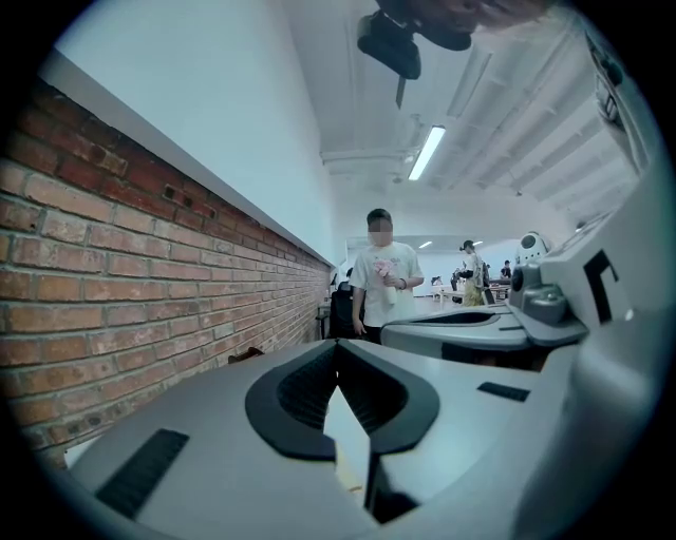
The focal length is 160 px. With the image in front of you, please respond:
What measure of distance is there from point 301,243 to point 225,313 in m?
0.790

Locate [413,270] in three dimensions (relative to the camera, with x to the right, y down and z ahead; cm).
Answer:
(54.2, 2.8, 106.2)

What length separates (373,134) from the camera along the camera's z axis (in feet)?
6.307

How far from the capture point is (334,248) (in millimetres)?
2961

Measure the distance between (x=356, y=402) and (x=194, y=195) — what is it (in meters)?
0.664

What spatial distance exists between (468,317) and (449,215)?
4.392 meters

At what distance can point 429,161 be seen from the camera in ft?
8.367

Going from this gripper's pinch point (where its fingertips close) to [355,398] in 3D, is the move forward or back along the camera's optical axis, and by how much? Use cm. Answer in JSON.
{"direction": "back", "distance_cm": 2.7}

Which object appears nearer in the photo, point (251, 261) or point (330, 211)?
point (251, 261)

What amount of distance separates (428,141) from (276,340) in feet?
8.894

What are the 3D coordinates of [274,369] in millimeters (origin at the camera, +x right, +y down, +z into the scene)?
(-31, 52, 68)

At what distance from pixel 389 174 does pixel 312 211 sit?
199.0cm

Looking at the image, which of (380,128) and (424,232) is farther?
(424,232)

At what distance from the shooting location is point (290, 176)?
0.923 meters

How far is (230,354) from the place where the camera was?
547 mm

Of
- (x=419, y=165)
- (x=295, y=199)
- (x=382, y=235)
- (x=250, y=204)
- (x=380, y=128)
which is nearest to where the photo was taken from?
(x=250, y=204)

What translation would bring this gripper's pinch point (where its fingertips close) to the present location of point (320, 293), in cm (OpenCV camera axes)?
(-25.9, 36.3, 228.0)

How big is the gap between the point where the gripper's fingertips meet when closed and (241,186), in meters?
0.604

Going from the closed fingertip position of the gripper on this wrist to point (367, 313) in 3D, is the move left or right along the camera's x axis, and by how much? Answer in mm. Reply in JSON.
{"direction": "right", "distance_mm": 210}

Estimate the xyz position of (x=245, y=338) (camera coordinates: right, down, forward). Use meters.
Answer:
(-0.436, 0.343, 0.661)

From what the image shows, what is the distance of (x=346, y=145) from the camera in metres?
2.127

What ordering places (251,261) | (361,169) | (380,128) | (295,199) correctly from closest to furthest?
(251,261)
(295,199)
(380,128)
(361,169)

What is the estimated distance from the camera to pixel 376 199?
344.0cm

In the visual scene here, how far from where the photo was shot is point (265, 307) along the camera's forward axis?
2.858 feet

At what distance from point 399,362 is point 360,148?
292.1 centimetres

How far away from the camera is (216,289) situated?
0.517 metres

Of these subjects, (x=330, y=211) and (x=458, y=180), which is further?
(x=458, y=180)
